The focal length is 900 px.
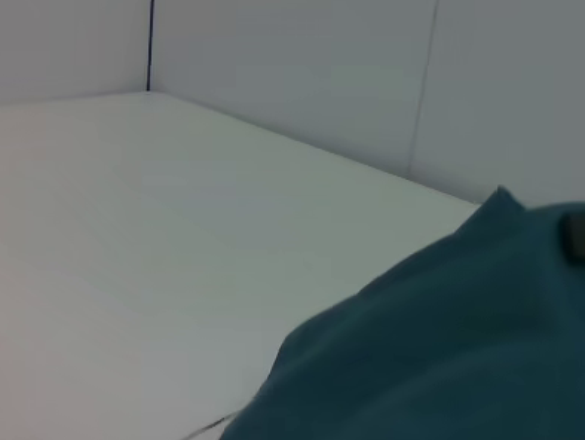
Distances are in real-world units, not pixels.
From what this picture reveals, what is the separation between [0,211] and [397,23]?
0.437 m

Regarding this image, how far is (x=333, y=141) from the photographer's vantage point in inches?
39.78

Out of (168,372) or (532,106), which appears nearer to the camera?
(168,372)

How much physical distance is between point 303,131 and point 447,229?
0.275 metres

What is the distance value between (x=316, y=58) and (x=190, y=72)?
19.0 cm

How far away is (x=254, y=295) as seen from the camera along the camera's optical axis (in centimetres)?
63.6

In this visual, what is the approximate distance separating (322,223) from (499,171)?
0.690ft

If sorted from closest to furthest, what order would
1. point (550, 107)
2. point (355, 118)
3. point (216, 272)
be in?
point (216, 272)
point (550, 107)
point (355, 118)

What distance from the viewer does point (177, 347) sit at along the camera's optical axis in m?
0.554

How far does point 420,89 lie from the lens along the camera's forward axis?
927 mm

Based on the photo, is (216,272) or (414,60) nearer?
(216,272)

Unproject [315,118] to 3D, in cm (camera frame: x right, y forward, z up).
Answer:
(2.6, 101.9, 11.5)

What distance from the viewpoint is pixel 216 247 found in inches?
27.90

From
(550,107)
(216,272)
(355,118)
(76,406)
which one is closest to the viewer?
(76,406)

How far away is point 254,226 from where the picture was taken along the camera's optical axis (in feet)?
2.497

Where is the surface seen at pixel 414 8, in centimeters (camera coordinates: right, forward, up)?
(12.3, 90.8, 21.2)

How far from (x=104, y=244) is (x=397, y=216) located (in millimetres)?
280

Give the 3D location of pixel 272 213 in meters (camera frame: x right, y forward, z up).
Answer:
(-0.018, 0.798, 0.006)

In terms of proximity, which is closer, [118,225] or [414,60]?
[118,225]

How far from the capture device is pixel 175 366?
0.532 meters

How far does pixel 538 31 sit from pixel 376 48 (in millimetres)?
180

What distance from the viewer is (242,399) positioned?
50.6 centimetres

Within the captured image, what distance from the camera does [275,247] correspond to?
28.52 inches
